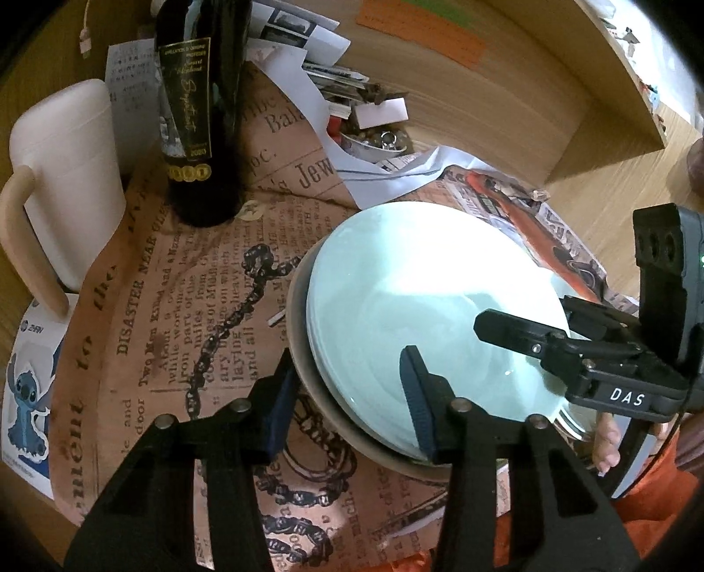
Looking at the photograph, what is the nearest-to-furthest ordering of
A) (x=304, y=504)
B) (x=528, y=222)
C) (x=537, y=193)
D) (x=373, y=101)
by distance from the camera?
(x=304, y=504) < (x=373, y=101) < (x=528, y=222) < (x=537, y=193)

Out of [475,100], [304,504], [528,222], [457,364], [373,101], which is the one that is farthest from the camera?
[528,222]

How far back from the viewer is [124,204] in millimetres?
144

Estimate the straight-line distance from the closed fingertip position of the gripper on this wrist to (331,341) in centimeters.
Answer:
2.2

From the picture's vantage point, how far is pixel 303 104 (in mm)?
213

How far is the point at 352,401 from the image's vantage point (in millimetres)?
92

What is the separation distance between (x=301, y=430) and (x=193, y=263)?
144mm

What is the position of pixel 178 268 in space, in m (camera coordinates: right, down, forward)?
(-0.135, -0.013, 0.182)

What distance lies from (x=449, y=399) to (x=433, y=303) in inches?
3.52

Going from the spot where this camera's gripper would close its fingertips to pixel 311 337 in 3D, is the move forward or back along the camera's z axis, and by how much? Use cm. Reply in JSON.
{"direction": "back", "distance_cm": 3.0}

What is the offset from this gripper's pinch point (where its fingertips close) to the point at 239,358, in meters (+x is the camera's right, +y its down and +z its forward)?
(-0.063, 0.007, 0.011)

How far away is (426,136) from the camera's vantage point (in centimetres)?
39.4

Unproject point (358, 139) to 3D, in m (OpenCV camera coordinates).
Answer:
(0.011, -0.183, 0.305)

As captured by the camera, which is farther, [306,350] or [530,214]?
[530,214]

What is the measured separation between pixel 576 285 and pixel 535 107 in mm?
340

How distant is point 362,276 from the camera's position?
145mm

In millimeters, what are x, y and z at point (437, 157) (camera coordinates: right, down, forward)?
(138, -201, 375)

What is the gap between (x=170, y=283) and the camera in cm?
17.0

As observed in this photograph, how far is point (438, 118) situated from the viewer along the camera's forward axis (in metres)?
0.368

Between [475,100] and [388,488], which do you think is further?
[475,100]

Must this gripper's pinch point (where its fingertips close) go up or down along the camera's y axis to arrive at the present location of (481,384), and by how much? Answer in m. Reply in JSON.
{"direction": "down", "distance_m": 0.026}

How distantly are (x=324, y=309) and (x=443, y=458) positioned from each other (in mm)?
76

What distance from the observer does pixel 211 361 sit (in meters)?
0.136

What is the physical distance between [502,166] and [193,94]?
54.0 cm

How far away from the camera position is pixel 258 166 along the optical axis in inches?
8.85

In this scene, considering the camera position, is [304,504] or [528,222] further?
[528,222]

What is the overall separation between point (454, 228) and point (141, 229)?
0.239m
